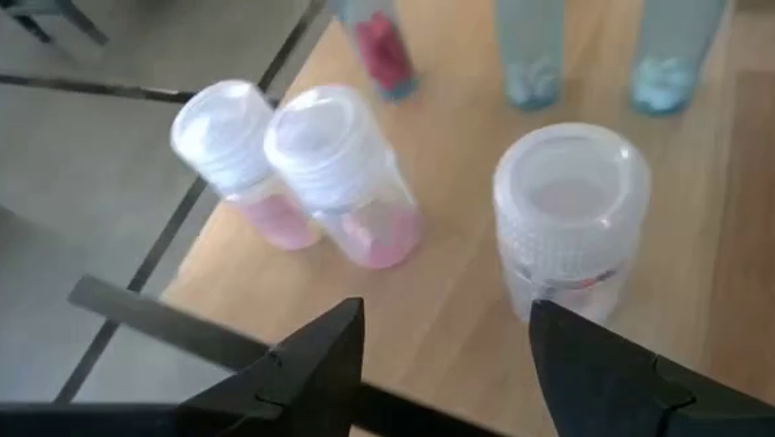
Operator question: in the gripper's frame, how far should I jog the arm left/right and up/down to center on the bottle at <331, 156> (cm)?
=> left 3.3 / up 3.8
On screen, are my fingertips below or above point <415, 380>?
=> above
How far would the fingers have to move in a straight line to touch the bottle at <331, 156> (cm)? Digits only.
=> 5.4
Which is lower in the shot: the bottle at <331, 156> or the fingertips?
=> the fingertips
